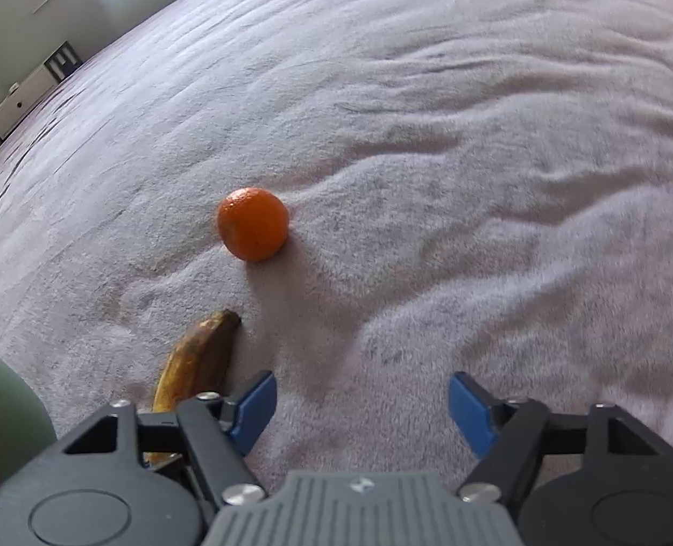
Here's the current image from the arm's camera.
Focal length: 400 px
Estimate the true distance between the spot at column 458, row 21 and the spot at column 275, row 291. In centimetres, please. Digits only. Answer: 33.2
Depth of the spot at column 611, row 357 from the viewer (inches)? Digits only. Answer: 5.9
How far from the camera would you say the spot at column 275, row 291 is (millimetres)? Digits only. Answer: 238
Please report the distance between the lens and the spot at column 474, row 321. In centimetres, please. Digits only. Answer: 18.4
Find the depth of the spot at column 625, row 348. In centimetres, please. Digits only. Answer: 14.9
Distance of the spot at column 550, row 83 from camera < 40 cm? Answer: Yes.
